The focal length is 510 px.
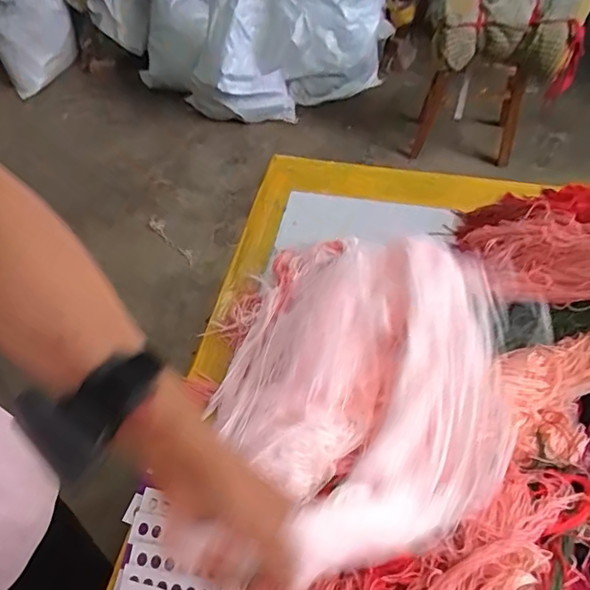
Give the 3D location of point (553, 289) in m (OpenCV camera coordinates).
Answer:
(0.270, 0.002, 0.587)

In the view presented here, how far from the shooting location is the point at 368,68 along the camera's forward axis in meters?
2.179

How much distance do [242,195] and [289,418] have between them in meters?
1.453

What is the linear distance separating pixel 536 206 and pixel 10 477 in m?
0.683

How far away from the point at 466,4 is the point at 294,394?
1578mm

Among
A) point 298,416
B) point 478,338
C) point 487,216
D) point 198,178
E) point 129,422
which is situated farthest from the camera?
point 198,178

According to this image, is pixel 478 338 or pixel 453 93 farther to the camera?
pixel 453 93

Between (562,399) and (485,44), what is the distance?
4.523 feet

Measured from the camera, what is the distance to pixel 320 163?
0.852 m

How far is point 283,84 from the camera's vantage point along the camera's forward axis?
206.8cm

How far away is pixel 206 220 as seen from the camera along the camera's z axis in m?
1.831

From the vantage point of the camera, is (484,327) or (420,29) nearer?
(484,327)

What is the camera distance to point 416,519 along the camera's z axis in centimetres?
39.3

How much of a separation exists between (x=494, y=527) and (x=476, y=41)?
1.590m

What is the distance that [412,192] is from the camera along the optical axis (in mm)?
812

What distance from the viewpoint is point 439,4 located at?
5.808 ft

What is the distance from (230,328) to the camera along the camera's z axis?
0.615m

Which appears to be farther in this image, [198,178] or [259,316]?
[198,178]

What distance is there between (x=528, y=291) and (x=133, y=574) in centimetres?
50.1

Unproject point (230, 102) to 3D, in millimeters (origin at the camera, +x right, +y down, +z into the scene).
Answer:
(-251, -677, 2013)

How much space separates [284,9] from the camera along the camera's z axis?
70.25 inches

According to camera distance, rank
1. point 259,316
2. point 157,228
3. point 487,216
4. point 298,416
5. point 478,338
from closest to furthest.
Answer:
point 298,416
point 478,338
point 259,316
point 487,216
point 157,228

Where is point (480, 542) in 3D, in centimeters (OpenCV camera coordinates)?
(14.7, 19.9, 39.3)
